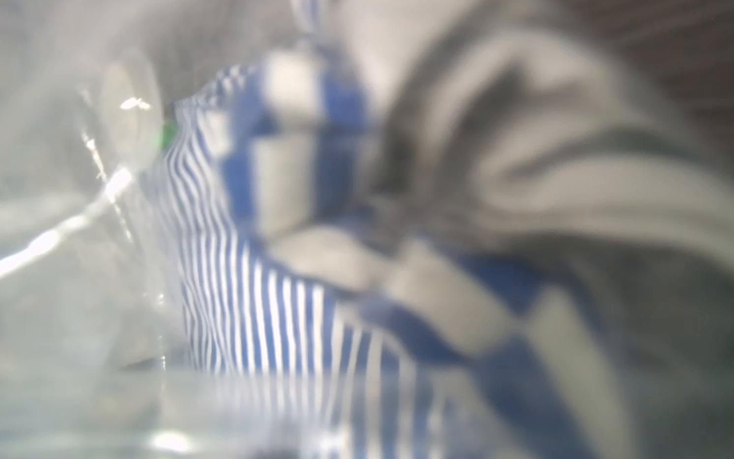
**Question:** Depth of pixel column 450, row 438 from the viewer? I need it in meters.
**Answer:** 0.075 m

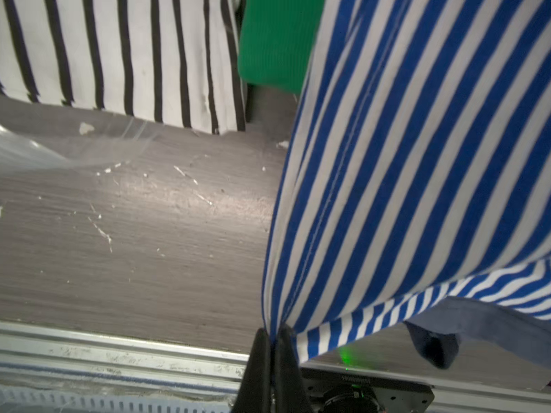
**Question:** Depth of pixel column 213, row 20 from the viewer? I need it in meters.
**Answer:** 0.122 m

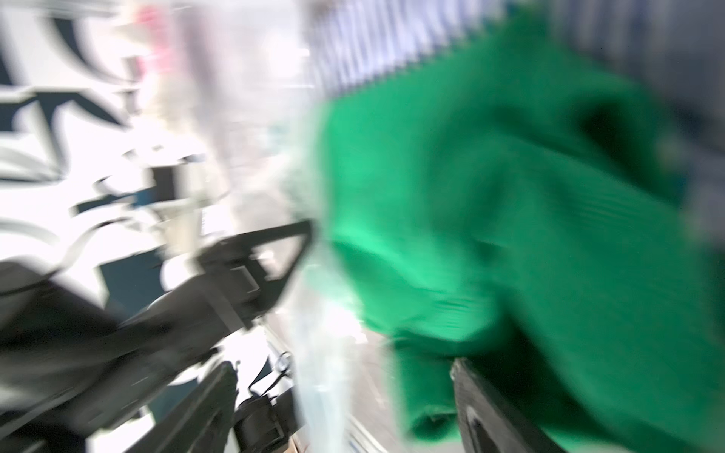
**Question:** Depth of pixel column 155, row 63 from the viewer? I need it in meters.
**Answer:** 0.452 m

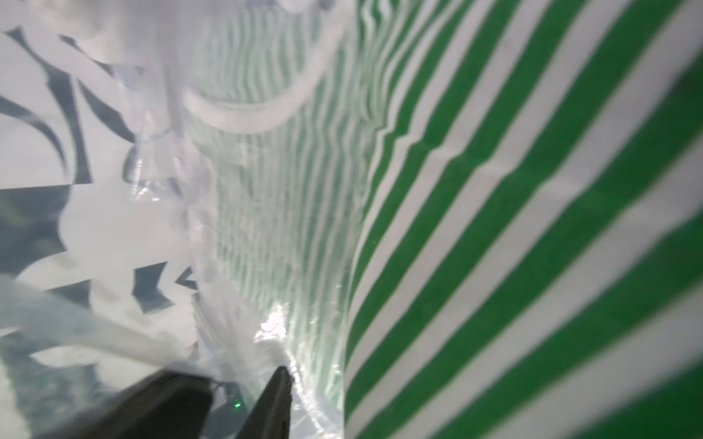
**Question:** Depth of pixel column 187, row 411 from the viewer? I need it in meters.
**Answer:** 0.074 m

